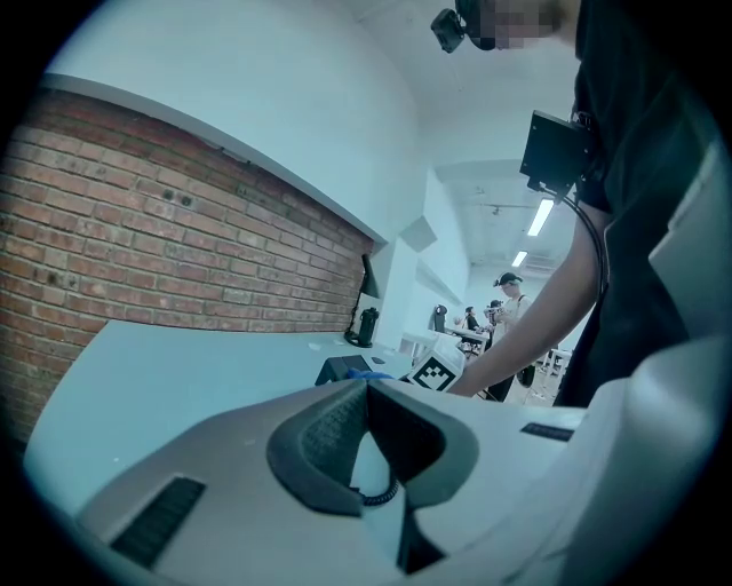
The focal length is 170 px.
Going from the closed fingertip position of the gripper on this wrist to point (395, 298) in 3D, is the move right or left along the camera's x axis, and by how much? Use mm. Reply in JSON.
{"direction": "right", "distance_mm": 209}

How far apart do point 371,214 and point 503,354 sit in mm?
936

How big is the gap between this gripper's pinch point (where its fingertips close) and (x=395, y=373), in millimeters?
611

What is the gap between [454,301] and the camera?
3563 millimetres

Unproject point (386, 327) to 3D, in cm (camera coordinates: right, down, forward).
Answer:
(14.6, 25.7, 120.0)

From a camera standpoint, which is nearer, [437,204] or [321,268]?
[321,268]

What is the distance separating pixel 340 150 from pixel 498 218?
11.085 feet

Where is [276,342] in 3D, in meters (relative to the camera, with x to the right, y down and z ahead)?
(-0.365, 0.210, 0.649)

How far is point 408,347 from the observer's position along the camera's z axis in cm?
205.2

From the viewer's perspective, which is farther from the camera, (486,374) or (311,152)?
(311,152)

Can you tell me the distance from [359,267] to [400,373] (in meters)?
0.75

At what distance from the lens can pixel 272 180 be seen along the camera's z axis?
24.84 inches

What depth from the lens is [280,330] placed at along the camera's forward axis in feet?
2.59

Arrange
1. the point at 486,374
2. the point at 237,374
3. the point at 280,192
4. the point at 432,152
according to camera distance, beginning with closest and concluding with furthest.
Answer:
the point at 486,374 < the point at 237,374 < the point at 280,192 < the point at 432,152

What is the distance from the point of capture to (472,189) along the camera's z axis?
224.9cm

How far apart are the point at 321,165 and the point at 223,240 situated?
522mm

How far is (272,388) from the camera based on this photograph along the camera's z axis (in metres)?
0.37

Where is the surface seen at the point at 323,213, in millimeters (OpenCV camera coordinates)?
(-228, -423, 874)

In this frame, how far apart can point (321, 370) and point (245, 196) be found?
2.333 ft

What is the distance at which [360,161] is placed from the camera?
2.713 feet

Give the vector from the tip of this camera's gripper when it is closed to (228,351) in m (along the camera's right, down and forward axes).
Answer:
(-0.445, 0.139, 0.340)

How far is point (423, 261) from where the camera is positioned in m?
1.76

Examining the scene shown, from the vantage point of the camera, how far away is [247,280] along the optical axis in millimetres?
638

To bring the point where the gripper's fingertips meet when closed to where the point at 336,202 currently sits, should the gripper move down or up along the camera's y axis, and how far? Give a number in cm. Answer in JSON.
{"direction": "up", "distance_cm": 48.1}

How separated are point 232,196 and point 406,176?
117.2 cm

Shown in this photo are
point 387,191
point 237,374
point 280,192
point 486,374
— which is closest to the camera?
point 486,374

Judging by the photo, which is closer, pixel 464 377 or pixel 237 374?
pixel 464 377
